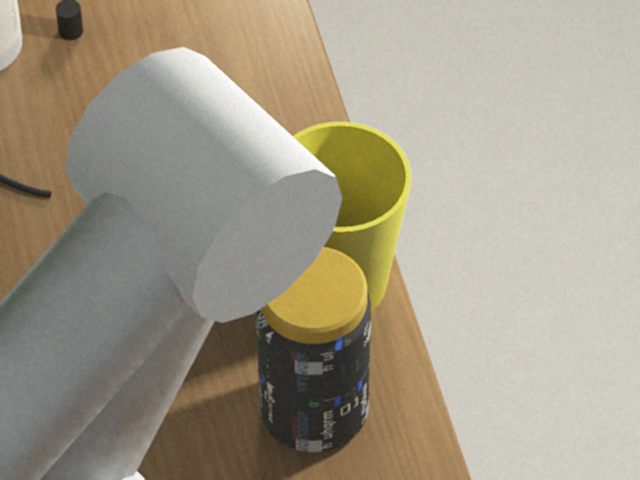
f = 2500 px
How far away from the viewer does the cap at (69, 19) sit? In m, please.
1.74 m
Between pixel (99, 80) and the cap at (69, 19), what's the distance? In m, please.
0.05 m
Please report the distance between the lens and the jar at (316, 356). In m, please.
1.46 m
